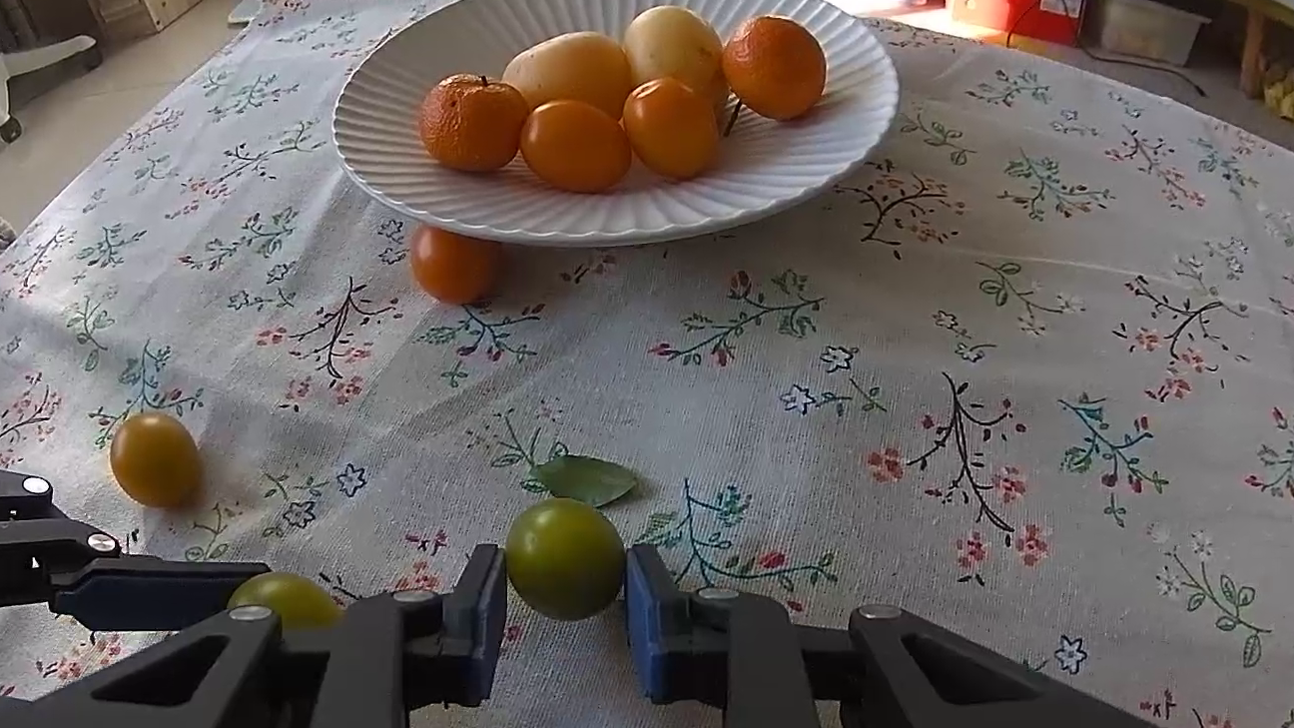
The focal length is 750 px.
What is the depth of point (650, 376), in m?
0.213
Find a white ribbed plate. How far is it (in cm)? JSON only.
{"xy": [772, 166], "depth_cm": 22.8}
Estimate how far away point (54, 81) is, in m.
1.456
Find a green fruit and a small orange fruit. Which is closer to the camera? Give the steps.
Green fruit: pixel (561, 549), depth ~ 14.1 cm
Small orange fruit: pixel (572, 144), depth ~ 23.5 cm
Depths: 14.1 < 23.5
Closer to the camera: green fruit
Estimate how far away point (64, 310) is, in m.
0.268
